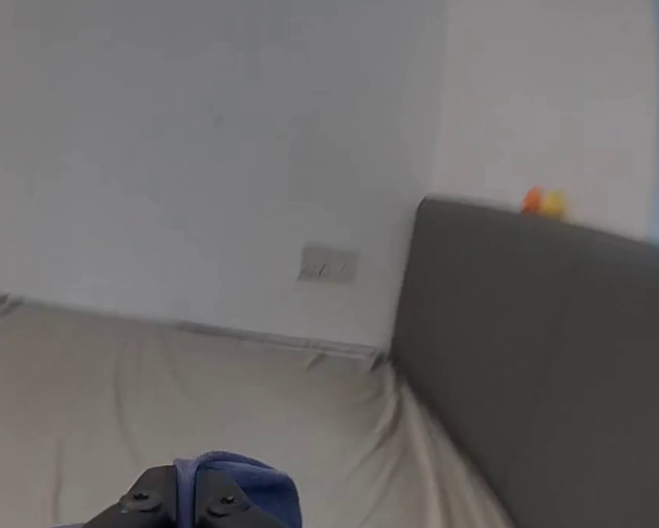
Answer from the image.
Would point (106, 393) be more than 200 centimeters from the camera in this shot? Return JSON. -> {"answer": false}
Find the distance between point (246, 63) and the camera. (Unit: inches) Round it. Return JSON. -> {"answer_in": 47}
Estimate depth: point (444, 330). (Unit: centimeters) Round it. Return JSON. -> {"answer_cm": 92}
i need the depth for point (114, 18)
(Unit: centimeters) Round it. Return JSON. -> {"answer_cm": 106}
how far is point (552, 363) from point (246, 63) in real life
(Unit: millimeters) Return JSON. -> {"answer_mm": 1092}
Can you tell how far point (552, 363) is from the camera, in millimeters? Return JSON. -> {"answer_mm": 602}
